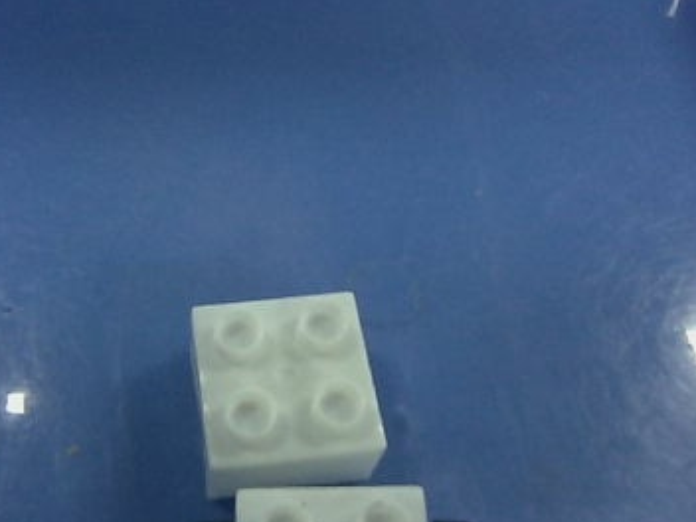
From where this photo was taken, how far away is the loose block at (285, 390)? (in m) about 0.169 m
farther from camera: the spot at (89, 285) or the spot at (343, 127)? the spot at (343, 127)
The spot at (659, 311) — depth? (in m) about 0.212 m
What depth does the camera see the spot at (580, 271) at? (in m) about 0.214 m
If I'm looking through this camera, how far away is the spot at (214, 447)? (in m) about 0.162 m
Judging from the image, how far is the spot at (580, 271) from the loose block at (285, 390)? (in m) about 0.082 m
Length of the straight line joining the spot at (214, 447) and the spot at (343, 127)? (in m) about 0.094 m
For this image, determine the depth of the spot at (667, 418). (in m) about 0.199 m
